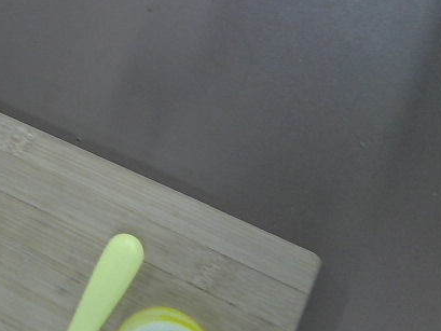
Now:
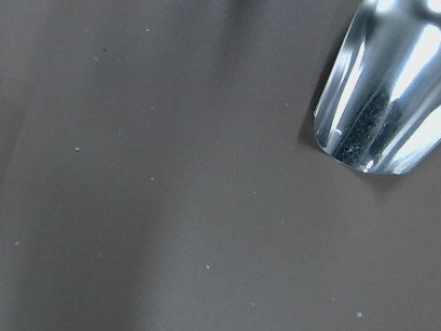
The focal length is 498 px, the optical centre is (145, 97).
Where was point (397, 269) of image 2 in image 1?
out of view
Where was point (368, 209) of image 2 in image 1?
out of view
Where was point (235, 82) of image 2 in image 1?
out of view
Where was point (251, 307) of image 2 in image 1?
out of view
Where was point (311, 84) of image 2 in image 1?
out of view
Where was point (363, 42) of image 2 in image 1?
out of view
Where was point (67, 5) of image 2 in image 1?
[410, 159]
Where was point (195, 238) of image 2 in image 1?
out of view
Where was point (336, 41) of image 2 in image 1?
out of view
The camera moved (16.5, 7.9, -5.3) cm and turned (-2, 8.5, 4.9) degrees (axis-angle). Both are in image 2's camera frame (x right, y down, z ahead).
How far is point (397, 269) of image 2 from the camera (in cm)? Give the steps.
Match in image 1: out of view, so can't triangulate
Depth: about 33.1 cm
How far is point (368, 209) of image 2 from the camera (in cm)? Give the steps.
Match in image 1: out of view, so can't triangulate
Depth: about 33.6 cm
